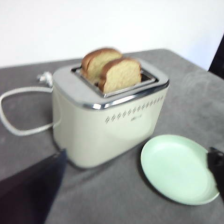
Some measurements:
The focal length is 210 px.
[INFO] distance camera to the bread at [121, 75]: 427 mm
[INFO] claw tip to the toaster at [107, 121] distance: 269 mm
[INFO] the bread at [121, 75] L-R distance from jaws: 34 mm to the left
